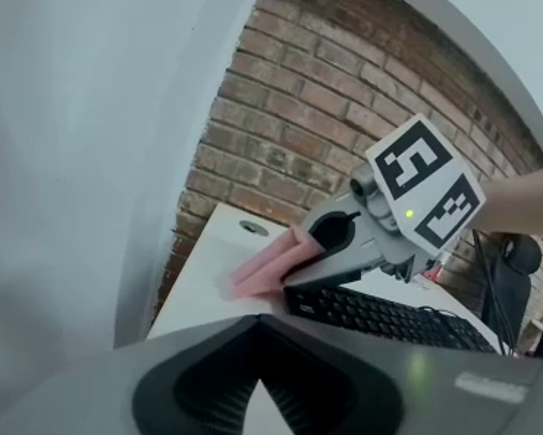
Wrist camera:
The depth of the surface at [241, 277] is 21.5 cm.
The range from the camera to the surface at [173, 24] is 24.2 cm.
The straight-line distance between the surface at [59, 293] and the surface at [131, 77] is 46.0 cm.
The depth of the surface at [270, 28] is 42.0 cm.
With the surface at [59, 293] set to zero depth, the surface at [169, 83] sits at -6.9 cm.
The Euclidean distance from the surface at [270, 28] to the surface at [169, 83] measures 32.3 cm.
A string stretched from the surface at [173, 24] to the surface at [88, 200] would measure 31.6 cm.
